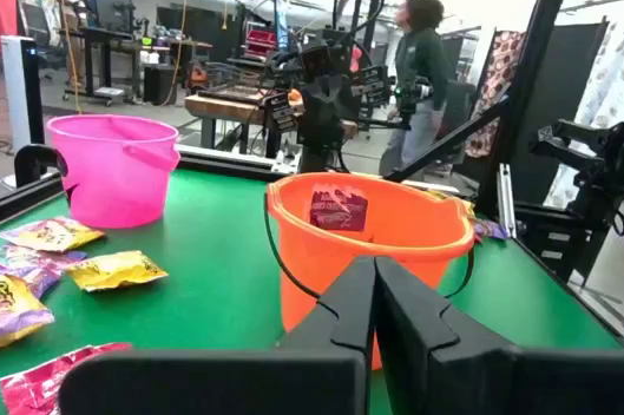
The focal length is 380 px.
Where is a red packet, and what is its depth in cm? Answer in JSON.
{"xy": [339, 210], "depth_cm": 38.6}
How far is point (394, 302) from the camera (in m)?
0.078
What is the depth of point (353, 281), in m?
0.086
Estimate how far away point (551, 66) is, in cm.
330.4
